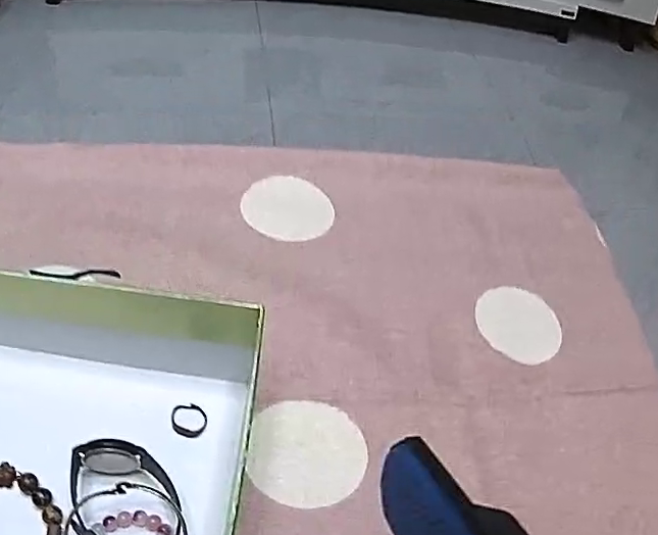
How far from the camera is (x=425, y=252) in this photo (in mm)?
480

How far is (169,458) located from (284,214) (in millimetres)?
218

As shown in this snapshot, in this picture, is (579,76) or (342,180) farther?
(579,76)

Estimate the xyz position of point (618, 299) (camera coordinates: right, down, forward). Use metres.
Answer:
(0.247, 0.025, 0.486)

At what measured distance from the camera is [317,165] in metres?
0.525

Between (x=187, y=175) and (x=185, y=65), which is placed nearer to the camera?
(x=187, y=175)

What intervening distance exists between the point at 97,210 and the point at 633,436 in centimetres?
43.1

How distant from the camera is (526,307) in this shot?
46.0 cm

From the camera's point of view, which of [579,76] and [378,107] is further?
[579,76]

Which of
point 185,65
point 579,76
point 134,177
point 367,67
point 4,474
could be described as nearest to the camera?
point 4,474

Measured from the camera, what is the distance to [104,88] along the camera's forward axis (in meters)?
1.356

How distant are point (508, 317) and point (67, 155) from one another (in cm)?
37.1

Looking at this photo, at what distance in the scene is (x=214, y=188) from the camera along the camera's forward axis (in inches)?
19.24

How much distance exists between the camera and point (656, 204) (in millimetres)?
1428

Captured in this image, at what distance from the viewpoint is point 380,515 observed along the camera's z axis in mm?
332

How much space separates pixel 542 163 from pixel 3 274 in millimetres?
1349

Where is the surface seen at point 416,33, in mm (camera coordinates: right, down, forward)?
(294, -679, 1779)

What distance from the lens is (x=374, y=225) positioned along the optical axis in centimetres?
49.1

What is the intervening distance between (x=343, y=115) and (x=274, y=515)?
3.914ft

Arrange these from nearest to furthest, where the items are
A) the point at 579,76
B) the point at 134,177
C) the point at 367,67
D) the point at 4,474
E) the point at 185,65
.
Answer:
the point at 4,474
the point at 134,177
the point at 185,65
the point at 367,67
the point at 579,76

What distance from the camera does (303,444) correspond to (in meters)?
0.353

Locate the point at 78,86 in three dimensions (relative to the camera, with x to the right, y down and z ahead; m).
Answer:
(-0.569, -0.431, 1.343)

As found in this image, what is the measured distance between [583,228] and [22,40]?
1500 millimetres
